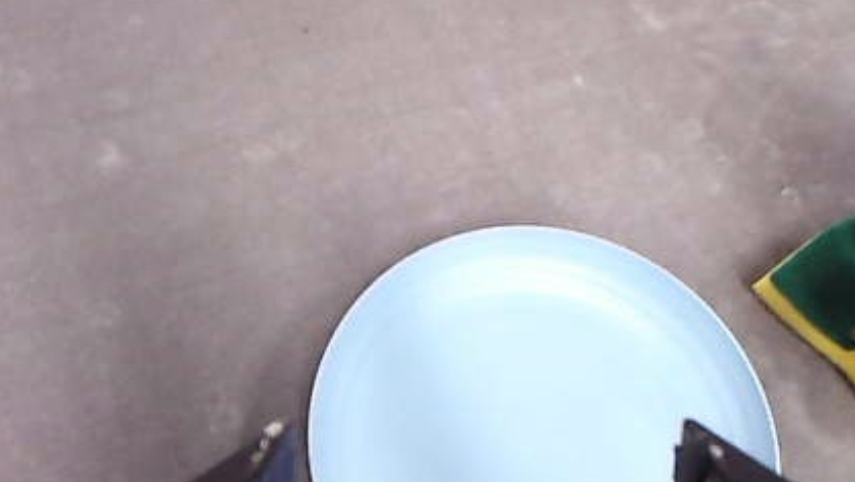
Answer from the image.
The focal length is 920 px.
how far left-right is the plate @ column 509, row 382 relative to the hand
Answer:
To line the gripper up with the plate, it needs to move 1.0 cm to the right.
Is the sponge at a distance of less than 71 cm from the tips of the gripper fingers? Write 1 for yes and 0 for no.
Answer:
1
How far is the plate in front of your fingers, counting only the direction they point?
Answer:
Counting only the direction the gripper points, the plate is ahead of the jaw tips by 26.2 cm.
